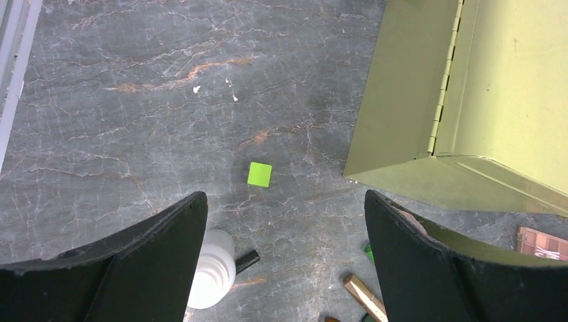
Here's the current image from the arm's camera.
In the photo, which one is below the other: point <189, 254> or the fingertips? point <189, 254>
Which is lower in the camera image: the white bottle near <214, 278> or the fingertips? the white bottle near <214, 278>
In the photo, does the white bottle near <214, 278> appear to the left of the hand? yes
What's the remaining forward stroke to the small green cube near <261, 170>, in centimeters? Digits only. 12.0
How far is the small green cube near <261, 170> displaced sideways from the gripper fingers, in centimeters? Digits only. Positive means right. -2.8
